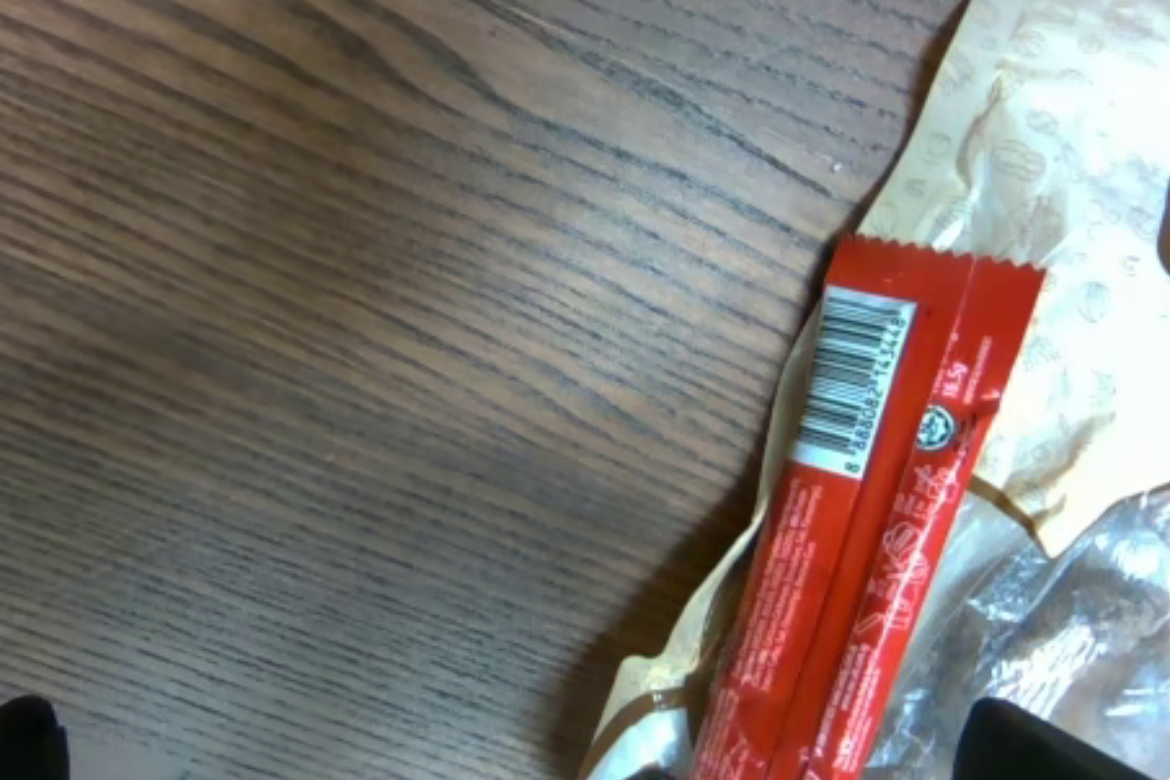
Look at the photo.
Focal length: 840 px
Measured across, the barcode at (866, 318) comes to 1.3 centimetres.
